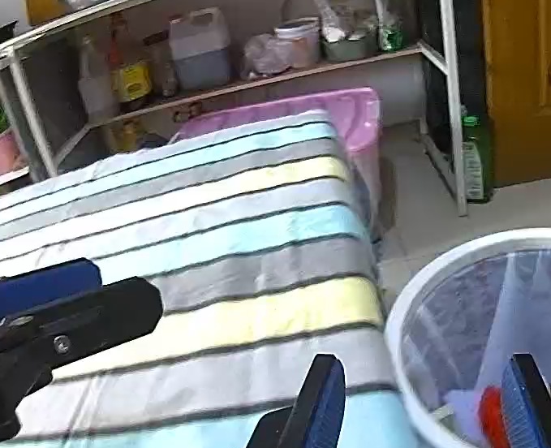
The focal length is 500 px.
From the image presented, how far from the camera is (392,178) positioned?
4.807ft

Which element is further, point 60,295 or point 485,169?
point 485,169

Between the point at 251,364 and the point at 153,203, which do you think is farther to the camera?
the point at 153,203

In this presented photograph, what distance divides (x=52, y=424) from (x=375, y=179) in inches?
36.31

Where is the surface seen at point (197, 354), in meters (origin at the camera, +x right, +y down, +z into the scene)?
(-0.054, 0.083, 0.319)

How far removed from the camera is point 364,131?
1015 mm

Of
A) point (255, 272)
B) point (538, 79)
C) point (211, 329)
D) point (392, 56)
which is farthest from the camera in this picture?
point (392, 56)

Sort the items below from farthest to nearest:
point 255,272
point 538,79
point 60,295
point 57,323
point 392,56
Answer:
1. point 392,56
2. point 538,79
3. point 255,272
4. point 60,295
5. point 57,323

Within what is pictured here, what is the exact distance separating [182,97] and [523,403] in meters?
1.365

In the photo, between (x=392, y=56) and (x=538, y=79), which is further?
(x=392, y=56)

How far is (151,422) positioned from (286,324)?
10.8 centimetres

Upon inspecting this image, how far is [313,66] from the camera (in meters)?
1.295

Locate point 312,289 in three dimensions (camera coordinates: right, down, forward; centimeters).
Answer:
(2.5, 4.5, 34.5)

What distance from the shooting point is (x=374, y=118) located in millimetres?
1068

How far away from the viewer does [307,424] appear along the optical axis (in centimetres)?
9.0

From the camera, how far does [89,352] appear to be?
140mm

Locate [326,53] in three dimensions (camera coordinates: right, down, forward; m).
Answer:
(0.123, -0.465, 1.316)

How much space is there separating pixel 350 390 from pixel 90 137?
1.364 metres

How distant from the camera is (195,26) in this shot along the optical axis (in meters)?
1.268

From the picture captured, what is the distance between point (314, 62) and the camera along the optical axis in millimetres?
1310

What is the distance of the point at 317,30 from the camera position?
4.245ft

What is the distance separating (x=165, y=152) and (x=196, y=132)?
63.1cm

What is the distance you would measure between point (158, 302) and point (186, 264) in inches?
10.09
